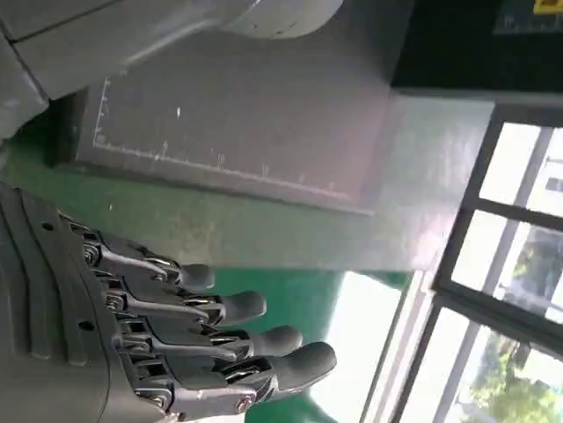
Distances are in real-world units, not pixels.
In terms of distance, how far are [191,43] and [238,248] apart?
0.565 feet

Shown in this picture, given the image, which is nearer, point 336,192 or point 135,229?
point 135,229

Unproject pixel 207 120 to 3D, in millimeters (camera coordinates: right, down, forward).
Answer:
(-52, -63, 261)

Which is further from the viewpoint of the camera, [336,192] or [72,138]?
[336,192]

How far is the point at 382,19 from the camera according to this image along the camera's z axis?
0.361 metres

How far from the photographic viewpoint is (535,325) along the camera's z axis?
5.532 ft

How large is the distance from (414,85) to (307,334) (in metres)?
0.312

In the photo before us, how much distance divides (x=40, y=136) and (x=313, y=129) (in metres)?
0.212

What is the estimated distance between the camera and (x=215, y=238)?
31.5cm

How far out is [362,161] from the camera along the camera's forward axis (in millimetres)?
402

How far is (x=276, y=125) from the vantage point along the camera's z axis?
1.005 ft

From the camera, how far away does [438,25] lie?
0.364 m

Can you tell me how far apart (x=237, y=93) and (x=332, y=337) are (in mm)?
379

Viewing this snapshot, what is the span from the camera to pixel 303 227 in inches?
15.06

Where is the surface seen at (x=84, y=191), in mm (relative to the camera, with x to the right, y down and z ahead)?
(-126, -13, 233)

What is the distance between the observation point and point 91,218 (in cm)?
24.2

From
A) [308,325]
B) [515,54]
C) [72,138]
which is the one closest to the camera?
[72,138]

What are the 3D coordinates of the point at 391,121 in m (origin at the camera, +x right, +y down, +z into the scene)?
(0.116, -0.096, 0.417)

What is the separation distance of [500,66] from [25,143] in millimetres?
357

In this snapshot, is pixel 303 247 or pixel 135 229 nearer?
pixel 135 229

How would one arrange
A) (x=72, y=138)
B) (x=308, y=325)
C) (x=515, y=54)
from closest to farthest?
(x=72, y=138), (x=515, y=54), (x=308, y=325)

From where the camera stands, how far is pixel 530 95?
314 millimetres

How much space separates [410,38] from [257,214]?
0.234 m
